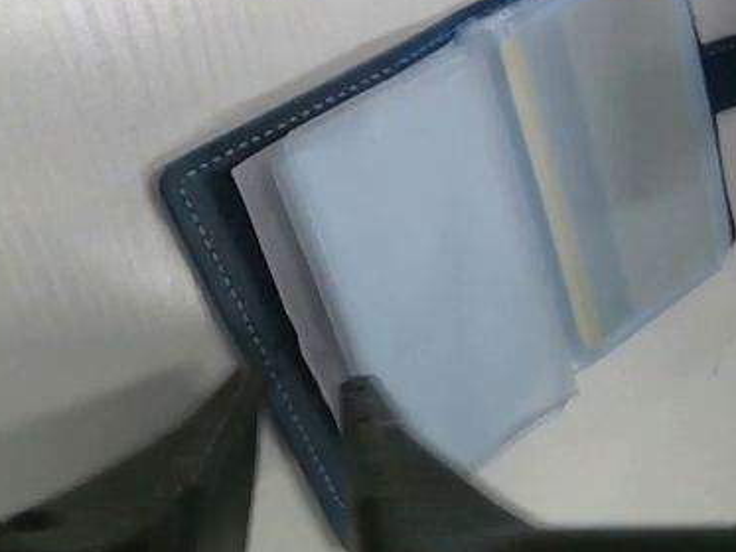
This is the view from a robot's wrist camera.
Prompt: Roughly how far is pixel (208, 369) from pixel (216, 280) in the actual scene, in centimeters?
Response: 1.9 centimetres

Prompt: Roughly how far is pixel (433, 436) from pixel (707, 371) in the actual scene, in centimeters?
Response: 12.4 centimetres

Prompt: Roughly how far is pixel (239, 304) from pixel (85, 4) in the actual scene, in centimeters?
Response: 6.2 centimetres

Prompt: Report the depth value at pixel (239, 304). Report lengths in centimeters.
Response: 15.4 centimetres

